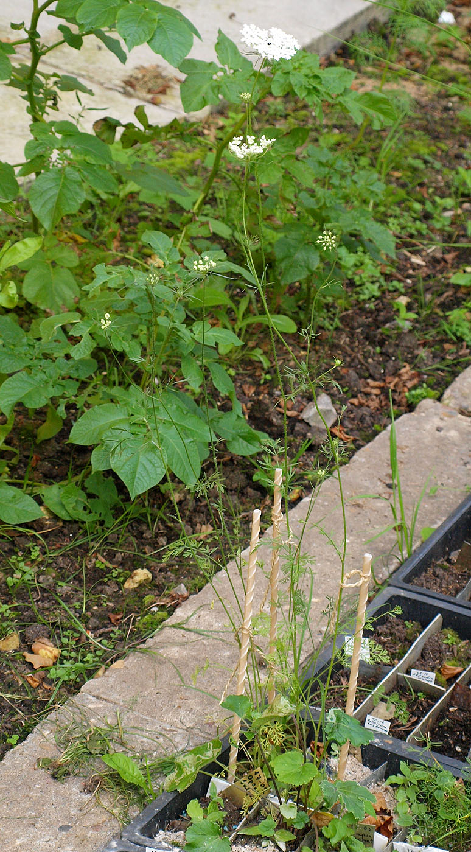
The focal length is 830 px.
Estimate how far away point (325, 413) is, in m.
3.135
